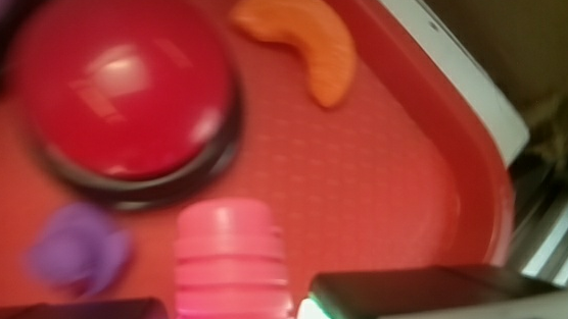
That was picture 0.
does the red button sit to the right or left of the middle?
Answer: left
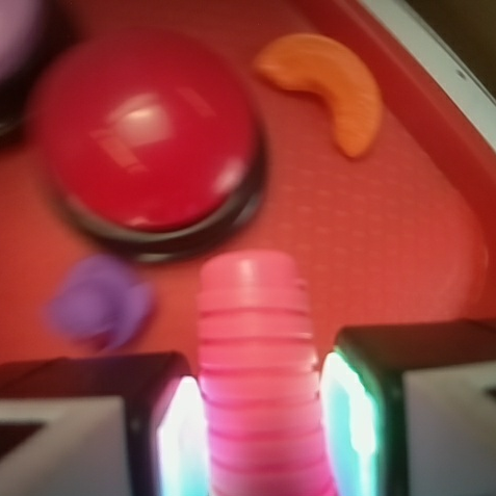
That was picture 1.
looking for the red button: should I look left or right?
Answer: left
